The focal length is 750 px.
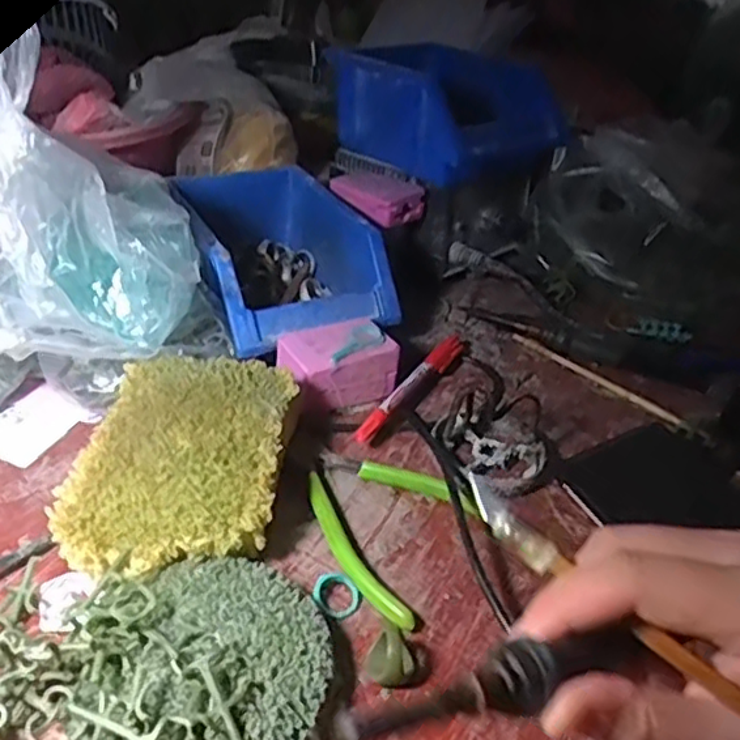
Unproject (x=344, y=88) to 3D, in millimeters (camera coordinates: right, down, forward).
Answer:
(-21, -237, 630)

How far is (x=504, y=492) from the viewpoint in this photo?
0.426 m

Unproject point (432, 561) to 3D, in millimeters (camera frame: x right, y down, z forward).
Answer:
(32, 98, 384)

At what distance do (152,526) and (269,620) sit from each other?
2.83 inches

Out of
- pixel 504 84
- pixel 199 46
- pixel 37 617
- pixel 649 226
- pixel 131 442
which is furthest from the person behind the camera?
pixel 199 46

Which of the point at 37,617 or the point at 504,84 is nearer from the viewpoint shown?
the point at 37,617

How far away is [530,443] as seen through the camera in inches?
17.72

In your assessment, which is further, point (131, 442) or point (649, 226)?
point (649, 226)

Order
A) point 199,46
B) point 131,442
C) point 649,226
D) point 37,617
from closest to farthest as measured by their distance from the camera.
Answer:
1. point 37,617
2. point 131,442
3. point 649,226
4. point 199,46

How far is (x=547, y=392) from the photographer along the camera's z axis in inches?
20.40

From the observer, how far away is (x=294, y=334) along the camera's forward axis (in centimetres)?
47.7

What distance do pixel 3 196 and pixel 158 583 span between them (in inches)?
8.23

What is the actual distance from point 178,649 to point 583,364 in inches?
14.47

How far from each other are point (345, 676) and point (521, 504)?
15.1cm

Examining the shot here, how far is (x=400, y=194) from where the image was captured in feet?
1.930

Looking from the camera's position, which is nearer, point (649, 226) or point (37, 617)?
point (37, 617)

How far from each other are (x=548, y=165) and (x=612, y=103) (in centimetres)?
28.0

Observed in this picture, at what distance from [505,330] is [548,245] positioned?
0.103m

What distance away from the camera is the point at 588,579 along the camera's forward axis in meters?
0.234

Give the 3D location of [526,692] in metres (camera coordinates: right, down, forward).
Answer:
(0.044, 0.091, 0.211)

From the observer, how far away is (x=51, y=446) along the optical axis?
0.427 m

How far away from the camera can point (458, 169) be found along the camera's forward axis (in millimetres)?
542

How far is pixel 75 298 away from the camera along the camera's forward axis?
0.417m
